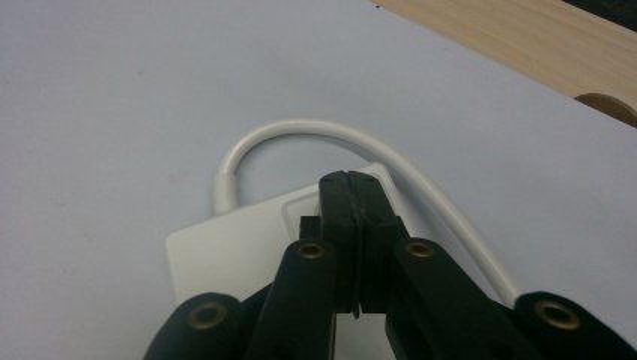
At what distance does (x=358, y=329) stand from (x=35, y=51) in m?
0.210

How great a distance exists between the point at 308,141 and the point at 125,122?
89 mm

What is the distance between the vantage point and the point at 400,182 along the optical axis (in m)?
0.145

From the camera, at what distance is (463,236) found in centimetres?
12.1

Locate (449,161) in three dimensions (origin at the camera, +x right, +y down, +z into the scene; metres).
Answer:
(0.061, -0.009, 0.152)

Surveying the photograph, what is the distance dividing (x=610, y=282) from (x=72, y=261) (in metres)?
0.221

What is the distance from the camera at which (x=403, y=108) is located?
161 mm

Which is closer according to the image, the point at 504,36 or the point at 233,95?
the point at 233,95

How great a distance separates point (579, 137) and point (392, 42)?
0.103 m

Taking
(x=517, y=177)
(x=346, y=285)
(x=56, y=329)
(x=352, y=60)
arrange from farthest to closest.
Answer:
(x=352, y=60) > (x=517, y=177) > (x=56, y=329) > (x=346, y=285)

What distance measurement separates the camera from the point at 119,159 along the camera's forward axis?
0.150 metres

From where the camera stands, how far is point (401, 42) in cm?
17.6

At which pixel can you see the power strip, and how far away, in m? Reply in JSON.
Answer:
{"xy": [227, 248], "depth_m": 0.112}

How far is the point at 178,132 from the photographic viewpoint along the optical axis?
15.5 centimetres

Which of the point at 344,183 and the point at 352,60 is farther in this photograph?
the point at 352,60

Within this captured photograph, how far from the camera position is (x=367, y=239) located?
0.247 feet

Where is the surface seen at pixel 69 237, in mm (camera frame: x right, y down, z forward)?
(-105, 25, 137)

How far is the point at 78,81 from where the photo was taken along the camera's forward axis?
165mm
